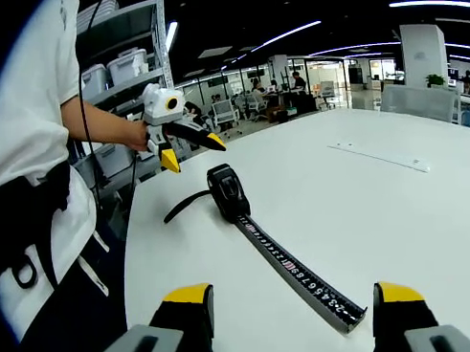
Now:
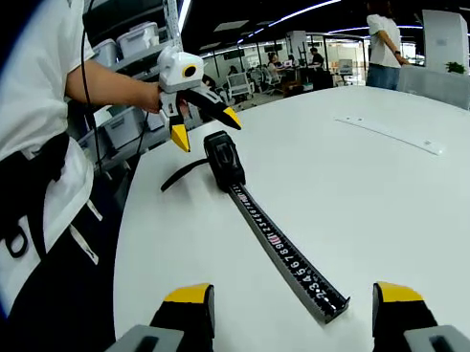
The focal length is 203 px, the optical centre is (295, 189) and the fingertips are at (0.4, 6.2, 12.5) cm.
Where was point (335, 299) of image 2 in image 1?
[354, 311]
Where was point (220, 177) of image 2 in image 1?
[226, 208]
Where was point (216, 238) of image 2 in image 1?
[230, 268]
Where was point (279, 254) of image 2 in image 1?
[296, 278]
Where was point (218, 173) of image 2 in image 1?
[224, 205]
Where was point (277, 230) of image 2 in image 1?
[290, 256]
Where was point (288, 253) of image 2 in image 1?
[304, 276]
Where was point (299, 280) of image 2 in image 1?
[318, 299]
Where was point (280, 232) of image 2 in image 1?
[294, 258]
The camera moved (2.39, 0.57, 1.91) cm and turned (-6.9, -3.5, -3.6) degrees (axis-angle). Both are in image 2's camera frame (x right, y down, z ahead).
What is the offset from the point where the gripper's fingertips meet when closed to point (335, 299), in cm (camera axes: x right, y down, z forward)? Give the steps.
Match in image 1: (354, 311)
Lens distortion: too large to triangulate
Depth ≈ 14.2 cm
Right of the camera ≈ 3.2 cm
Down from the camera ≈ 8.8 cm
From the fingertips = (right, down, depth) - fingertips = (3.2, 8.8, 14.2) - (0.4, 6.2, 12.5) = (2.8, 2.6, 1.7) cm
Would the fingertips close on that exact spot? no
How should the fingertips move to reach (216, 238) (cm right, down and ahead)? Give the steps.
Match in image 1: (230, 268)
Lens distortion: large, but it has little effect on this depth
Corrected for the turn = (230, 268) rotated by (6.9, 3.5, 3.6) degrees = (242, 236)
Shift in x = 242 - 216 = 26 px
Pixels from centre = 242 - 295 = -53 px
Depth = (focal length · move right - pixels from centre · move ahead) / shift = (203 · 2.39 - (-53) · 1.91) / 26 = (485.17 - (-101.23)) / 26 = 586.4 / 26 = 22.6 cm
Right of the camera ≈ -9.4 cm
Down from the camera ≈ 5.9 cm
From the fingertips = (right, down, depth) - fingertips = (-9.4, 5.9, 22.6) - (0.4, 6.2, 12.5) = (-9.8, -0.3, 10.1) cm
Would the fingertips close on that exact spot? no
